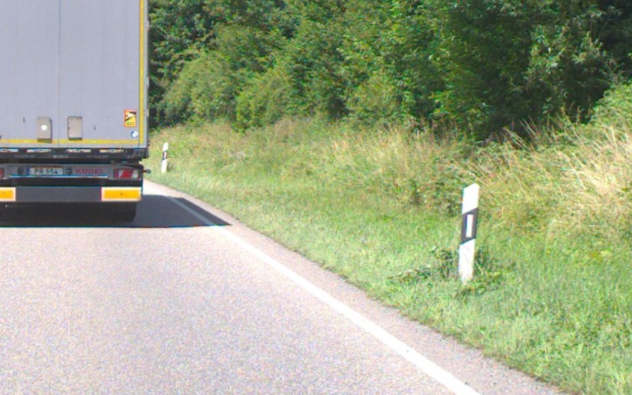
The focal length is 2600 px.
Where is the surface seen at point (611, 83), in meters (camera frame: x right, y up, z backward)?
(4.85, 1.85, -43.16)

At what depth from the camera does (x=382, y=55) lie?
6593 centimetres

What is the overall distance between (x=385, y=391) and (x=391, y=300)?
7551mm

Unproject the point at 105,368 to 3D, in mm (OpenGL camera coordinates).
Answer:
(-1277, -1027, -15738)

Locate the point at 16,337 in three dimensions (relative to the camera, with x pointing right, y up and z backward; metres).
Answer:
(-2.07, -0.96, -17.87)

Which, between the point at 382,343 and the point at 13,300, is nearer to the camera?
the point at 382,343

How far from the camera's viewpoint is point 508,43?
43.4 metres

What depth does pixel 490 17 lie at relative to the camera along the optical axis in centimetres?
4507

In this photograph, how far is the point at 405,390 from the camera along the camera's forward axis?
1475 cm

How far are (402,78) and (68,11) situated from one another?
26518 mm

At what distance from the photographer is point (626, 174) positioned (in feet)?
99.3

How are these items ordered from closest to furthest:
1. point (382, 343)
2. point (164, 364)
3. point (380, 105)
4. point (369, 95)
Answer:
point (164, 364) → point (382, 343) → point (380, 105) → point (369, 95)

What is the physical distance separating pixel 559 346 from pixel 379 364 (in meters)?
1.11

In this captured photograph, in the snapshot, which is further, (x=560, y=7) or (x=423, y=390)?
(x=560, y=7)

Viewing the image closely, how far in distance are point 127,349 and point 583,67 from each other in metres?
27.0

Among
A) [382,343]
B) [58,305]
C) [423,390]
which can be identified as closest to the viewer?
[423,390]

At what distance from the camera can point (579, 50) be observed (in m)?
43.0

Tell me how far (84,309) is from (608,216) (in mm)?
10691

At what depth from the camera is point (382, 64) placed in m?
66.3

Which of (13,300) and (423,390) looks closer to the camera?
(423,390)

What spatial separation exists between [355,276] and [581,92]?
17.7 m

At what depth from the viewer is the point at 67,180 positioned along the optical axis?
122 feet

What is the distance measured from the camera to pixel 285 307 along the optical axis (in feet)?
69.3
